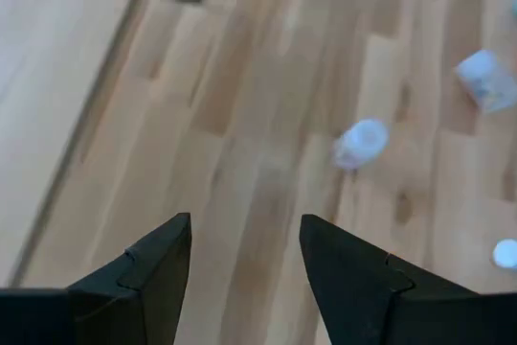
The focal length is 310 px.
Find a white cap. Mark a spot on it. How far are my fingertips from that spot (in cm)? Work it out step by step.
Where the fingertips would meet: at (251, 229), depth: about 11.0 cm
White cap: at (511, 249), depth: about 28.5 cm
Forward = object depth - fingertip depth = 28.5 - 11.0 = 17.5 cm
Right of the fingertips: about 25.8 cm
Down from the fingertips: about 5.0 cm
Total distance = sqrt(forward^2 + right^2 + down^2) = sqrt(17.5^2 + 25.8^2 + 5.0^2) = 31.6 cm
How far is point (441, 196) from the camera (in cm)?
31.6
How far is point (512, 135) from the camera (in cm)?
33.2
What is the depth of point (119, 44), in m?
0.358
